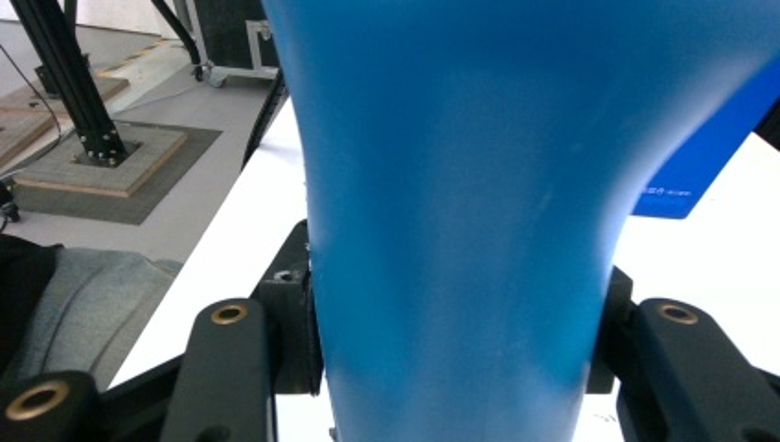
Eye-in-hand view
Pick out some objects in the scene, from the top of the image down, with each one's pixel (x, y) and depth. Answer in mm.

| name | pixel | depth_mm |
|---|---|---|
| black metal post | [45, 24] | 1174 |
| black metal post | [177, 26] | 1986 |
| wooden base plate | [24, 98] | 1771 |
| wooden base plate | [57, 170] | 1420 |
| blue box | [685, 177] | 306 |

